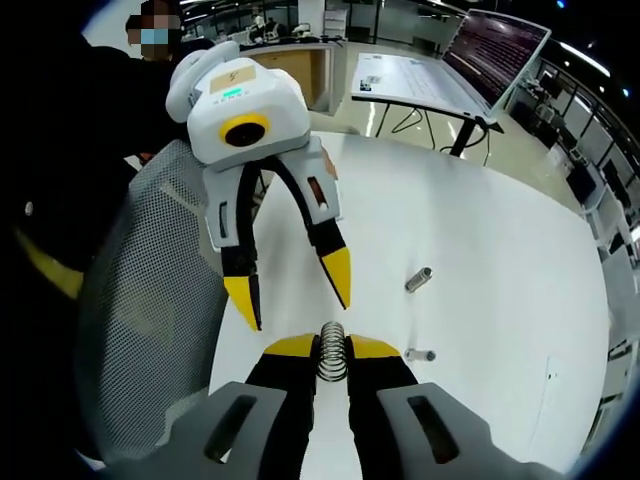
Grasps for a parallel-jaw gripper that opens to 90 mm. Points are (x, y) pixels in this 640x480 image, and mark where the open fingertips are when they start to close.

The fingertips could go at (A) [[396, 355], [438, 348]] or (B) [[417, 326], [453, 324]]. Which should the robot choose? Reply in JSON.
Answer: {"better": "A", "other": "misses"}

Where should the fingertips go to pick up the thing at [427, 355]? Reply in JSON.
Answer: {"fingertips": [[417, 369], [420, 341]]}

